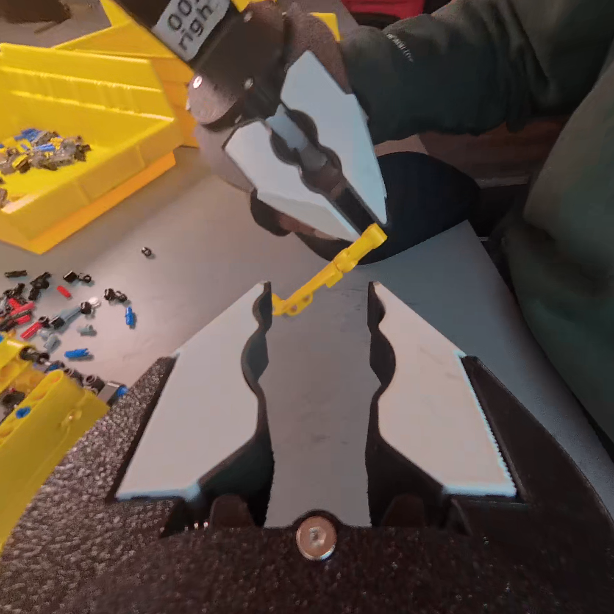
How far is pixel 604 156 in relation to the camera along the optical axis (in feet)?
0.57

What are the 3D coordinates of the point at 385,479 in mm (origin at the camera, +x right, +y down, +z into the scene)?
(17, 38, 72)

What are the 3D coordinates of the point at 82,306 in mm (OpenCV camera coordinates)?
(-174, 1, 279)

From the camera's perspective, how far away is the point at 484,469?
6.3cm

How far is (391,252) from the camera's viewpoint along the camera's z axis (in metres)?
0.29

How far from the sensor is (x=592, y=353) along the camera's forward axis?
172mm

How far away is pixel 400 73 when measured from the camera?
293 millimetres

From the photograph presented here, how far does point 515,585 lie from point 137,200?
43.5 cm

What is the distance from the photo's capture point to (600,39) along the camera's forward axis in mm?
249

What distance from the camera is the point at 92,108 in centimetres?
44.1

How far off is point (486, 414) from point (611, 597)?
34 millimetres

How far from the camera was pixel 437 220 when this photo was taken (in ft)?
0.99

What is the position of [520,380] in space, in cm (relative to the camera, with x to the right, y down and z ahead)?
(13.6, 4.7, 20.8)

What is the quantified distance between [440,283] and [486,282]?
36mm

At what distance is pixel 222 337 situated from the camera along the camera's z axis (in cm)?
10.3

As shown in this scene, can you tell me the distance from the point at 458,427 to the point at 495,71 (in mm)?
364

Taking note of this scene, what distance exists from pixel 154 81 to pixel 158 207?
131mm
